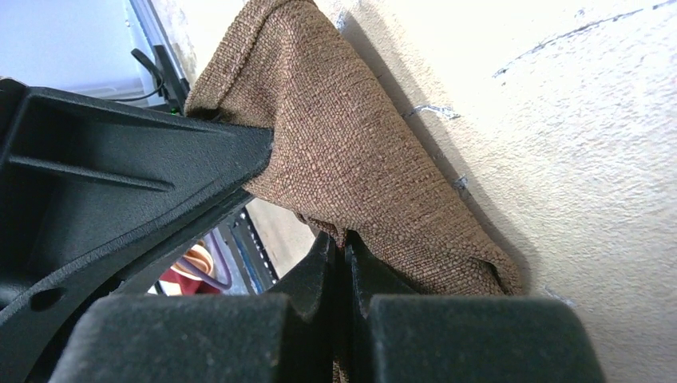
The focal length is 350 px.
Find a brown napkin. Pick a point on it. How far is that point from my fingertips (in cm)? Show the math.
Where the fingertips would meet: at (341, 233), depth ≈ 15.0 cm
Brown napkin: at (287, 81), depth ≈ 10.5 cm
Ahead = object depth - fingertip depth = 10.5 - 15.0 = -4.5 cm
Right of the fingertips ≈ -1.6 cm
Down from the fingertips ≈ -5.0 cm
Total distance = sqrt(ahead^2 + right^2 + down^2) = sqrt((-4.5)^2 + (-1.6)^2 + (-5.0)^2) = 6.9 cm
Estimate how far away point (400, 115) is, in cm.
11.2
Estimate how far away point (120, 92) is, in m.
0.64
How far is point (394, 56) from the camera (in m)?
0.11
